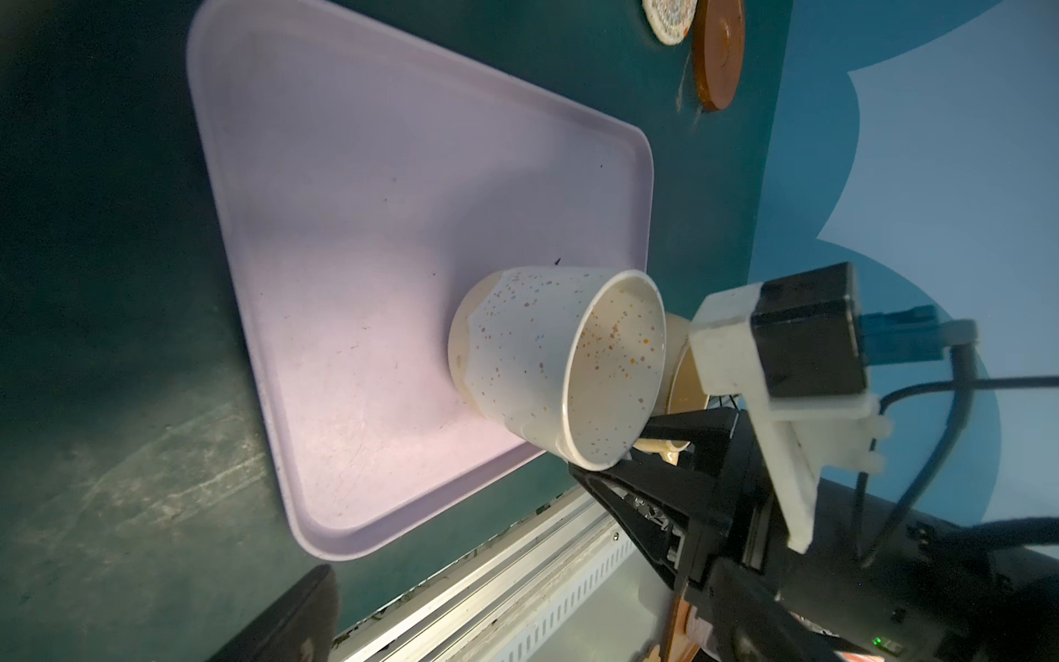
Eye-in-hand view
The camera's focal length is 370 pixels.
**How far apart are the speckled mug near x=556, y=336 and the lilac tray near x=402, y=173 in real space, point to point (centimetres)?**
About 10.4 cm, straight-line.

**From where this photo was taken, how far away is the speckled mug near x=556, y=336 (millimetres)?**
About 160 mm from the camera.

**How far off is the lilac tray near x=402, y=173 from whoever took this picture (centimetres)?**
Somewhere near 17.5 cm.

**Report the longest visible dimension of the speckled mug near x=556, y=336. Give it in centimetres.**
11.9 cm.

